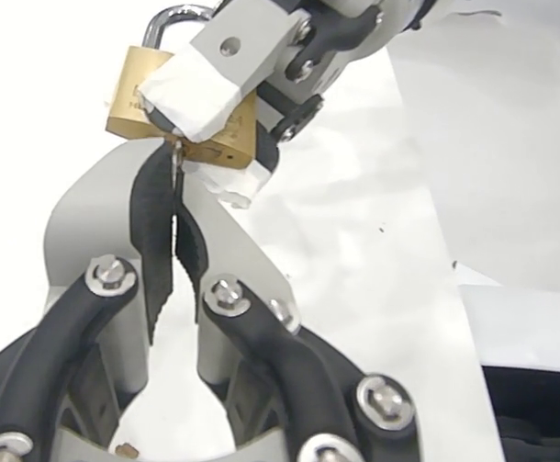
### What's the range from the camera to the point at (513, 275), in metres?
1.283 m

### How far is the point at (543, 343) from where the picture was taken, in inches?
26.8 in

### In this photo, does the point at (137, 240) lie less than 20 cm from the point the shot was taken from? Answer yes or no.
yes

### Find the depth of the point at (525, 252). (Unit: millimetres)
1338 mm

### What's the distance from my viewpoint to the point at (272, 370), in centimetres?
8.0 cm

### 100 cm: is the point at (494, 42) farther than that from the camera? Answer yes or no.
yes

